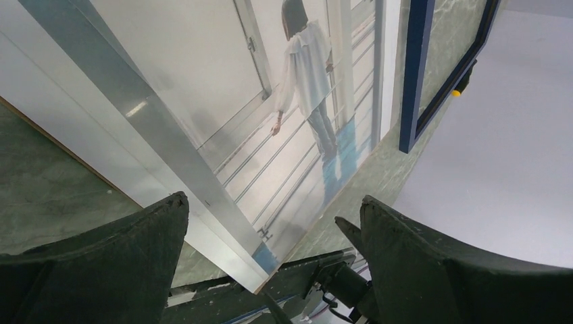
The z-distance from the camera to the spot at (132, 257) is 9.4 centimeters.
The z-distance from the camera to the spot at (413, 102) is 43.7 centimeters.
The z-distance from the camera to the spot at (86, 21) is 11.3 centimeters.
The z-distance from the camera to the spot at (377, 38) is 28.8 centimeters.
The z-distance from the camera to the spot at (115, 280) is 8.4 centimeters.
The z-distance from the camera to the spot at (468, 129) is 74.9 centimeters.
